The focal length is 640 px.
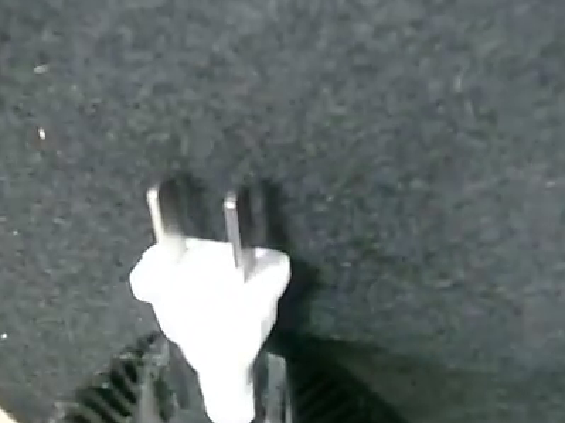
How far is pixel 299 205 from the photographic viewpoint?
108 millimetres

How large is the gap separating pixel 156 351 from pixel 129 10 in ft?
0.196

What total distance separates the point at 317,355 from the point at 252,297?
0.071ft

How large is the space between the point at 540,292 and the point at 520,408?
0.026 metres

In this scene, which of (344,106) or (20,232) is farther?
(20,232)

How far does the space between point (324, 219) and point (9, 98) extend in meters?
0.058

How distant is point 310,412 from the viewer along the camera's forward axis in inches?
4.07

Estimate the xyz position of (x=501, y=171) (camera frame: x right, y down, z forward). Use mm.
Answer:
(32, -6, 97)

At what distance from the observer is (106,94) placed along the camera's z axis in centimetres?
10.5

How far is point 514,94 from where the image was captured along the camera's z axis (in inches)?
3.61

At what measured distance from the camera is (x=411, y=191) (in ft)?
0.336

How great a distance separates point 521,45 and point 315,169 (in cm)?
3.4

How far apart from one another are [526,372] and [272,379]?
0.148ft

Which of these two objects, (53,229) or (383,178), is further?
(53,229)

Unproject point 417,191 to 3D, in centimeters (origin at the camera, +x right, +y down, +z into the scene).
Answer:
(2.1, -0.3, 10.2)

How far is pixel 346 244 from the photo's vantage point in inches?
4.32

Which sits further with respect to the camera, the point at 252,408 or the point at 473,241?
the point at 252,408

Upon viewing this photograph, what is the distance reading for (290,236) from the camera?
112 millimetres

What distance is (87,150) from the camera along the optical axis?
0.112m

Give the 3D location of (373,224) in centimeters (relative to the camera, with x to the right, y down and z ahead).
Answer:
(1.5, 0.2, 10.7)

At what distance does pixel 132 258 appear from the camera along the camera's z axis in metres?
0.122
